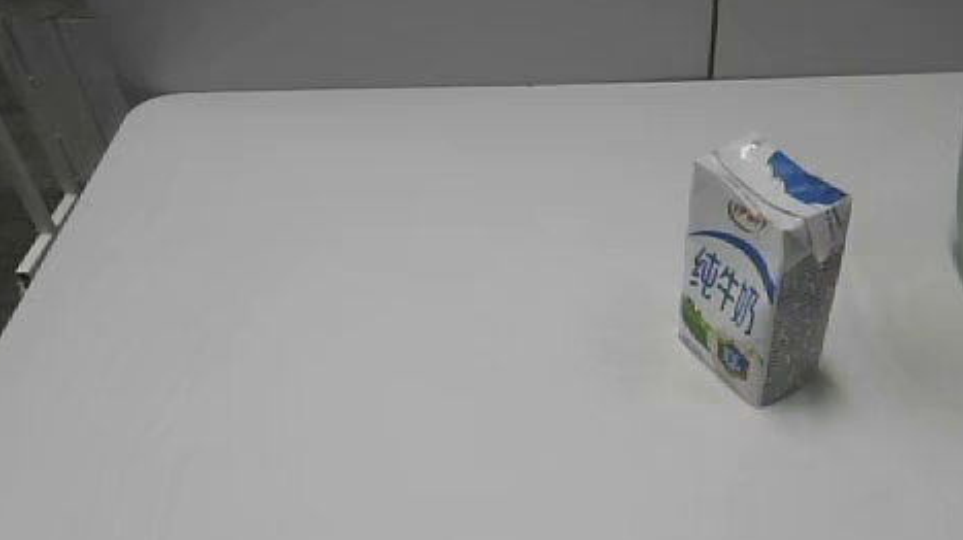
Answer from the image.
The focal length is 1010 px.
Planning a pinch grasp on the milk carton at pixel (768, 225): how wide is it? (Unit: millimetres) 72 millimetres.
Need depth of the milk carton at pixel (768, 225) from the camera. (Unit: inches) 16.8 inches.
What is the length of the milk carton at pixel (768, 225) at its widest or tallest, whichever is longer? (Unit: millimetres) 113 millimetres.
